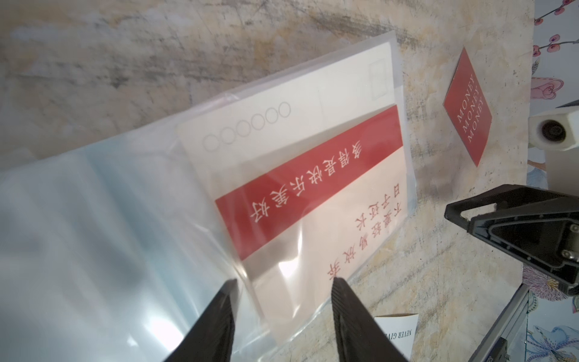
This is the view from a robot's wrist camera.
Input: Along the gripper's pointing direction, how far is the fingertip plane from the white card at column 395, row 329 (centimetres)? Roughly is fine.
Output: 7 cm
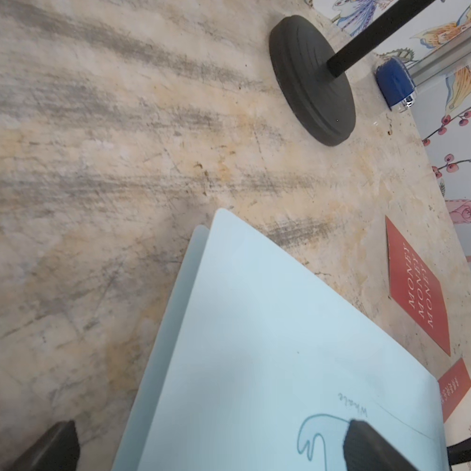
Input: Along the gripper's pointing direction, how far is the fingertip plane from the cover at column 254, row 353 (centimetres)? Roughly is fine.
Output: 5 cm
